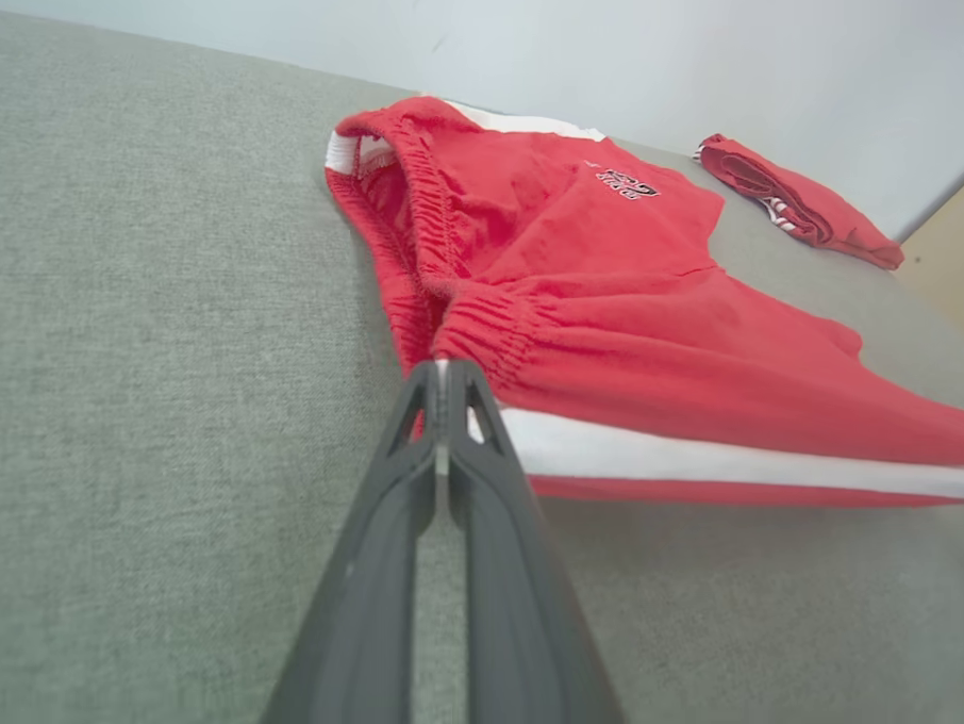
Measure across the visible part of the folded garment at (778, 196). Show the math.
Physical size ~ 24.6 cm
Opposite edges: (696, 153), (902, 261)
Apparent size = sqrt((902 - 696)**2 + (261 - 153)**2) = 233 px
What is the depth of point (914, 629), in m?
0.226
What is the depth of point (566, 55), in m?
0.620
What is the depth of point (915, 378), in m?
0.375
